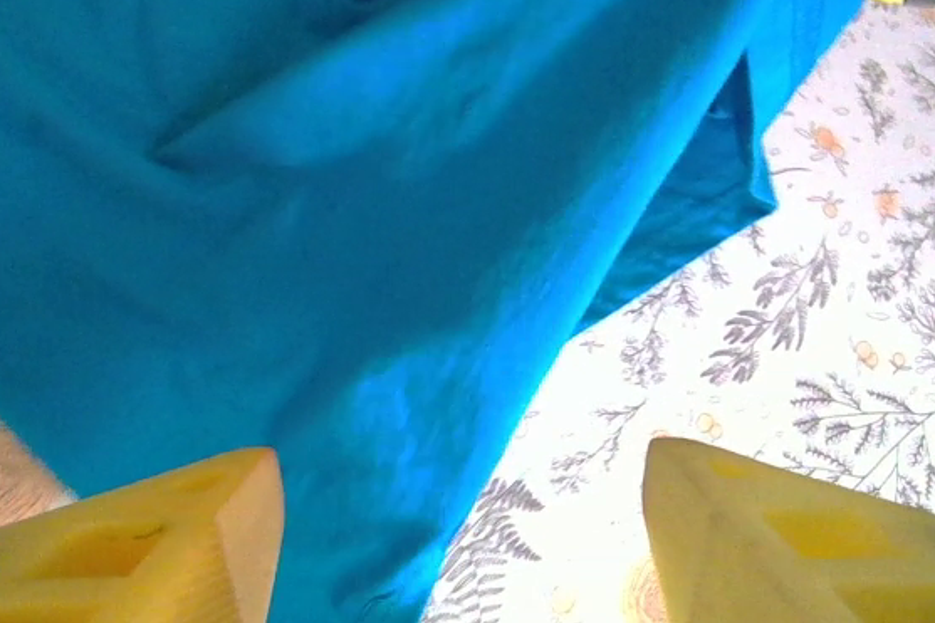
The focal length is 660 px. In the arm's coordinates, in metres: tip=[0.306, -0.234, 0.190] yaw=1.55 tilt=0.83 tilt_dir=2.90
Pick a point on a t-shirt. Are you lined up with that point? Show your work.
T-shirt: at (328, 170)
Spot straight below the gripper: (369, 479)
Offset right in the picture ≈ -0.018 m
Offset up in the picture ≈ 0.103 m
Picture right, in the arm's axes = (cos(yaw), sin(yaw)) = (cos(1.55), sin(1.55)) = (0.021, 1.000)
Picture up, in the arm's axes = (-sin(yaw), cos(yaw)) = (-1.000, 0.021)
Move = offset right × picture right + offset up × picture up = -0.018 × (0.021, 1.000) + 0.103 × (-1.000, 0.021) = (-0.103, -0.016) m
New position = tip + move = (0.306, -0.234) + (-0.103, -0.016) = (0.203, -0.250) m
Distance to move = √((-0.103)² + (-0.016)²) = 0.104 m
Lined up (within 0.02 m)? 0.104 ≥ 0.02, so no
